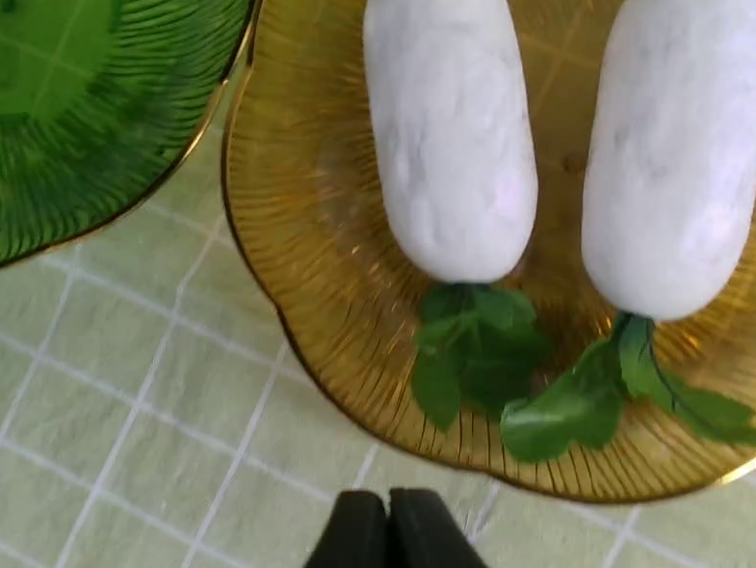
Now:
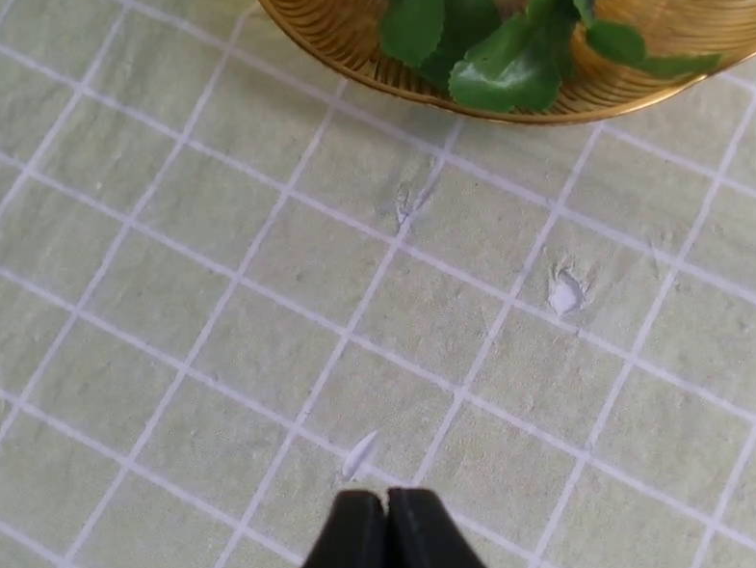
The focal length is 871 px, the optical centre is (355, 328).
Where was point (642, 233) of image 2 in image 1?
[714, 562]
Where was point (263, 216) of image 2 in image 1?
hidden
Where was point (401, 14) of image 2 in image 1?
[448, 368]
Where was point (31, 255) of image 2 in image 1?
out of view
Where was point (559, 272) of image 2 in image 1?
out of view
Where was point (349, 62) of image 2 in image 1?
[398, 402]
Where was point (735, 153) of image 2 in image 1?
out of view
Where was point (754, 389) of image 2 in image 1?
out of view
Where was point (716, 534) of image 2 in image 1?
out of view
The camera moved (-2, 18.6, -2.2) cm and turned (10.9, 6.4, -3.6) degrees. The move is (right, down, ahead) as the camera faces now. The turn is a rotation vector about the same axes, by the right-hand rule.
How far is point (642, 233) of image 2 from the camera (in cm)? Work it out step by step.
Same point in image 1: (714, 562)
Lens distortion: small
With the camera's turn undone = (714, 562) rotated by (-10.9, -6.4, 3.6) degrees = (606, 759)
Shift in y = 759 - 233 = 526 px
Pixels from centre = 759 - 328 = 431 px
Depth = (focal length * move down - pixels from centre * move ahead) / shift = (871 * 18.6 - 431 * (-2.2)) / 526 = (16200.6 - (-948.2)) / 526 = 17148.8 / 526 = 32.6 cm
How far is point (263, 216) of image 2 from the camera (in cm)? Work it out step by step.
Same point in image 1: hidden, so can't triangulate
Estimated depth: about 33.8 cm
